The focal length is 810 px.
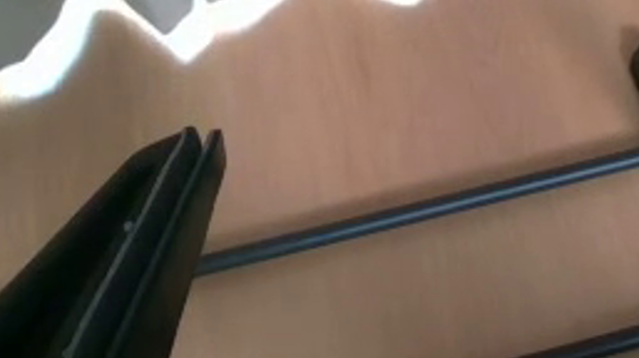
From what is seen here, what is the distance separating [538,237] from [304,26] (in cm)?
33.8

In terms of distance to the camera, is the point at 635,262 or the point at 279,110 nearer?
the point at 635,262

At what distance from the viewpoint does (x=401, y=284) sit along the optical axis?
2.482 feet

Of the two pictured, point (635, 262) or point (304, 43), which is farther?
point (304, 43)

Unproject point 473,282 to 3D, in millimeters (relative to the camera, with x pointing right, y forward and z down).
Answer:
(144, 746, 95)

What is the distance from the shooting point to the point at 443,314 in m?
0.739

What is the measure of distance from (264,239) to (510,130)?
10.39 inches

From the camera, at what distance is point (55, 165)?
0.867m

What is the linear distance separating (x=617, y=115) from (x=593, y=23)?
0.112 meters

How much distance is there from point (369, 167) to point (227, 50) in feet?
0.678

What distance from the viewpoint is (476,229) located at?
0.765m

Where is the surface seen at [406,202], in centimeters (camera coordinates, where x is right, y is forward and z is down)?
(8.6, 78.9, 2.2)

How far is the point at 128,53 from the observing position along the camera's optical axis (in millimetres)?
907

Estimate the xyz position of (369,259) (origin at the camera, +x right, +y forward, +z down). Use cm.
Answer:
(4.9, 77.2, 7.5)

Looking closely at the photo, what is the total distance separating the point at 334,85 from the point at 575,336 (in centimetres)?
35.1

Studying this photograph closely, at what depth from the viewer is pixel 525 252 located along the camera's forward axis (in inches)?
29.42

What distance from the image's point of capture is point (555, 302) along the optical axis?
0.725m

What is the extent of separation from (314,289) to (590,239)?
264mm

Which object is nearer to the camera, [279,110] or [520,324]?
[520,324]

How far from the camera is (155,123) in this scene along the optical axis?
866mm

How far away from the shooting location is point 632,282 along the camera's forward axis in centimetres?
71.8
